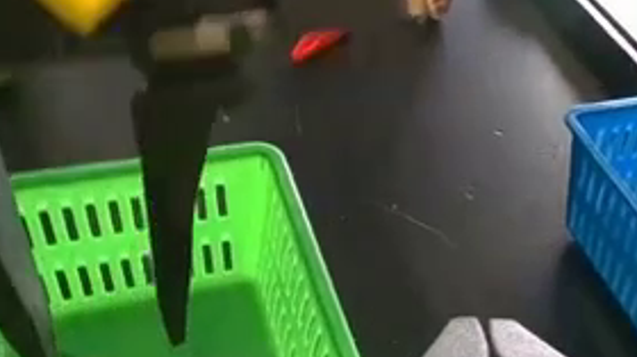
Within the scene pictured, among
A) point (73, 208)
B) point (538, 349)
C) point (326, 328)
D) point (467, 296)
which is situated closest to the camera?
point (538, 349)

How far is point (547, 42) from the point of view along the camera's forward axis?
0.44 meters

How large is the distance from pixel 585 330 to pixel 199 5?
193mm

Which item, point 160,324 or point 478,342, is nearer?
point 478,342

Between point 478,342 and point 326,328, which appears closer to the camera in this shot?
point 478,342

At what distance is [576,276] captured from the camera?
30.2 centimetres

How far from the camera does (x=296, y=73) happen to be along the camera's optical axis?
0.40 m

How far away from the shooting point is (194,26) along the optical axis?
19.2cm

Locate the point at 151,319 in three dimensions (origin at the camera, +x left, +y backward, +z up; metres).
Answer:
(0.059, -0.276, -0.051)

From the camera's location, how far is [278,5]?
0.600 feet

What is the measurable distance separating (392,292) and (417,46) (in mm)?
181

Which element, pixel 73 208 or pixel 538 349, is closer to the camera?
pixel 538 349

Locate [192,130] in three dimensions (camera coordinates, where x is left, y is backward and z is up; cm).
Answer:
(3.0, -19.0, 1.1)

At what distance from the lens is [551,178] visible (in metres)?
0.35

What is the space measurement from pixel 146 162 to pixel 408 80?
23.0cm

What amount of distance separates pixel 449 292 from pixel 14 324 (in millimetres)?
159

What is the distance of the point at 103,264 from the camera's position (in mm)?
274

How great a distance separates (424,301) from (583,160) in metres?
0.09

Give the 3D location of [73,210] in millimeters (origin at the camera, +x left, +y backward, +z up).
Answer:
(79, -256, -11)

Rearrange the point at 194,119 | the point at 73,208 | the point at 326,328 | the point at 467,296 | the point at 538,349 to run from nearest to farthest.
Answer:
the point at 538,349 < the point at 194,119 < the point at 326,328 < the point at 73,208 < the point at 467,296

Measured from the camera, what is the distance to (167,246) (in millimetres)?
207

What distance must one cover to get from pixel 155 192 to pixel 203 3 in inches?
1.96

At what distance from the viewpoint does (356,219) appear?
32.3 cm
